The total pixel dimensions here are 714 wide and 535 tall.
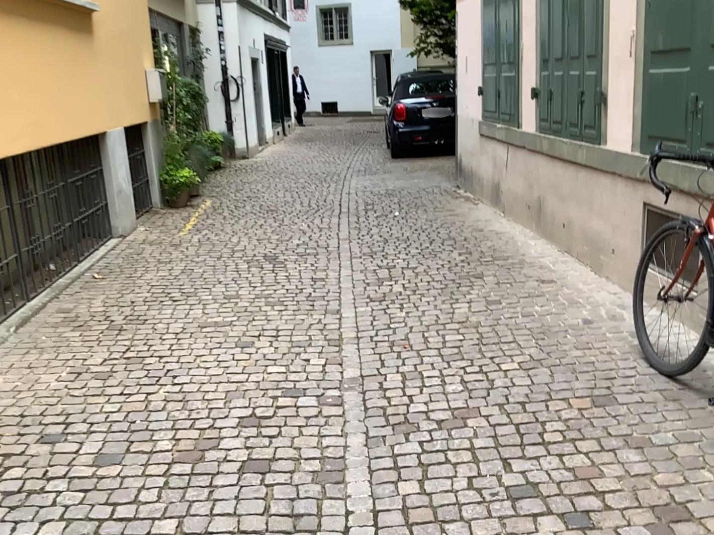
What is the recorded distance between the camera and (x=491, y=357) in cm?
416

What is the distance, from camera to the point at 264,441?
3.34m

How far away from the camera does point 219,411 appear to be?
3661 millimetres

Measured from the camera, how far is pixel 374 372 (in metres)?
4.06

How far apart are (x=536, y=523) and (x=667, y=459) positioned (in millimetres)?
703

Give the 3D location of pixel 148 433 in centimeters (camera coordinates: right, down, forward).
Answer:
(-90, 72, 343)

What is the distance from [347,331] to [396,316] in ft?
1.28

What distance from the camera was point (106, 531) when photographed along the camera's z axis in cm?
268

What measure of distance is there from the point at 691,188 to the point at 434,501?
2306 millimetres

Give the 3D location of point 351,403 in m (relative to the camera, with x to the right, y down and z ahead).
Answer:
(-0.03, 0.63, 3.70)

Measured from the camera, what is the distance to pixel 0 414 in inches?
144

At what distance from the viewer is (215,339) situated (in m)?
4.64

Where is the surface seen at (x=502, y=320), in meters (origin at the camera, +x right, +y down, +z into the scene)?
(0.87, 0.32, 4.77)

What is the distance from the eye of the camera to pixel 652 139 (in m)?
4.49

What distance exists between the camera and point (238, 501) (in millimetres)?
2856

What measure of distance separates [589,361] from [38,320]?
10.8 ft
